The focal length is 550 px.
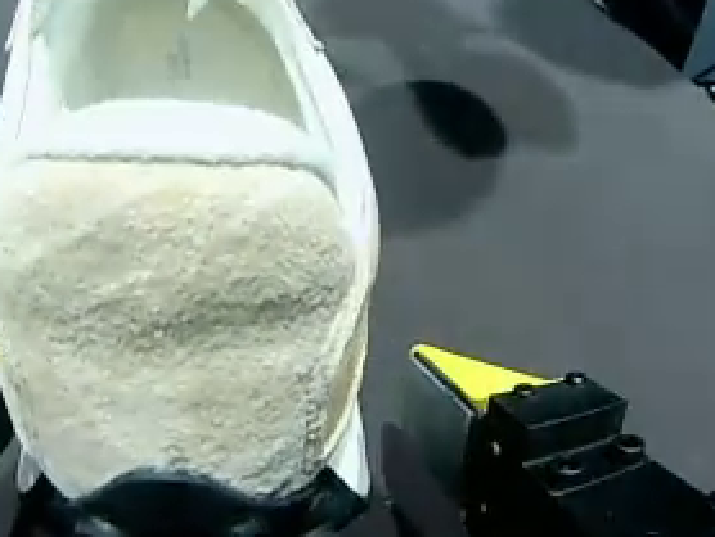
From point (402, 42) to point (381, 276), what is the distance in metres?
0.181

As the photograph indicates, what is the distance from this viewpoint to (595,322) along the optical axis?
0.193 meters

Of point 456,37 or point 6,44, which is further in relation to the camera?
point 456,37

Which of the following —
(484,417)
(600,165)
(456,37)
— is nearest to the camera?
(484,417)

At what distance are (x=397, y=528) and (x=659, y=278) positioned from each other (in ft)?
0.496

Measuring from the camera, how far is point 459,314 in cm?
18.8

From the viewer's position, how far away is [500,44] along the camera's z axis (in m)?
0.328

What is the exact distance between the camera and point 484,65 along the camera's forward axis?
12.01 inches

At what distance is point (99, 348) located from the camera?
5.4 centimetres

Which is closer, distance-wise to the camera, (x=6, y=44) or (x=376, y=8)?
(x=6, y=44)

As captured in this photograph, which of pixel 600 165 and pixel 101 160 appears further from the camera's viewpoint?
pixel 600 165

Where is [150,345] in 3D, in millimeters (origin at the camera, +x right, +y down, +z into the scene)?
(-22, 9, 55)

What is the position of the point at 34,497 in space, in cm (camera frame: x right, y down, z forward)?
(-8.2, 6.8, 12.2)

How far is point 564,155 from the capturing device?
0.257 meters

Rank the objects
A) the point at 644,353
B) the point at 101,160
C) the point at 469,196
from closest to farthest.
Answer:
the point at 101,160
the point at 644,353
the point at 469,196

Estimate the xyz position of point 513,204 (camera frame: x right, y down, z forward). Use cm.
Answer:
(6.8, -2.5, 22.9)

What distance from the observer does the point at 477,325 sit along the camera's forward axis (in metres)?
0.187

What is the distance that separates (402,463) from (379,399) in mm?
22

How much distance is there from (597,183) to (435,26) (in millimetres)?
159

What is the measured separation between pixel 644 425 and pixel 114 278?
180mm

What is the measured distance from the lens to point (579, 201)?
0.236m

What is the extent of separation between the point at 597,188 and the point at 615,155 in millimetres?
36

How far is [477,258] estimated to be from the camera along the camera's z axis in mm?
206
